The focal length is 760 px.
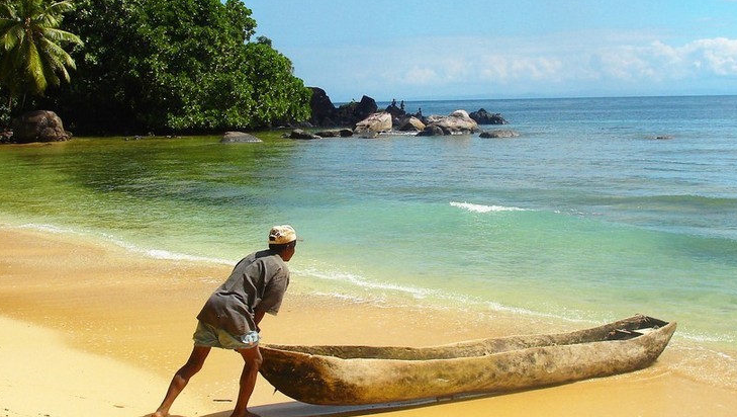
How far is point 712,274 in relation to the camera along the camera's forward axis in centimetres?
1058

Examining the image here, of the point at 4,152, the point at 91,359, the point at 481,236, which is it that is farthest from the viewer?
the point at 4,152

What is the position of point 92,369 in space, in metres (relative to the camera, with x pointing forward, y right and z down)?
(6.48, -2.31, 1.35)

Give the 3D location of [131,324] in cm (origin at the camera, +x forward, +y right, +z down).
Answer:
(810, -248, 121)

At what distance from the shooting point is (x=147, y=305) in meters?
8.90

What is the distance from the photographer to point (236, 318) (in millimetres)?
5085

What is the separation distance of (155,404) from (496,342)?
2.81 m

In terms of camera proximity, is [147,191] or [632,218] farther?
[147,191]

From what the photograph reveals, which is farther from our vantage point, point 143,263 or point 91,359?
point 143,263

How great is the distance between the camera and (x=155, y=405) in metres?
5.69

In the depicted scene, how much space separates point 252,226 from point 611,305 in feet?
26.0

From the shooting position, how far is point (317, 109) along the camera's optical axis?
57206 millimetres

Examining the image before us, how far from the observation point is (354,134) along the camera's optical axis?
150ft

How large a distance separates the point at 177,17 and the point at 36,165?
16.3 metres

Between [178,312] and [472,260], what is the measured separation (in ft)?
15.8

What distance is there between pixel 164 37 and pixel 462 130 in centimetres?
1894

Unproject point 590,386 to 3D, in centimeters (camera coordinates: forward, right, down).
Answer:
(627, 185, 147)

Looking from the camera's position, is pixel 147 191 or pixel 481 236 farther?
pixel 147 191

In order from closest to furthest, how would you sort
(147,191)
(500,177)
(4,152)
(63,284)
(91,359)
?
1. (91,359)
2. (63,284)
3. (147,191)
4. (500,177)
5. (4,152)

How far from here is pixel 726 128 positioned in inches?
2078

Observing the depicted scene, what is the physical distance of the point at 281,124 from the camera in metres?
51.4

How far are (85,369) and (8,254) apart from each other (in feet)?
20.9

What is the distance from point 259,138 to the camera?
41212 millimetres
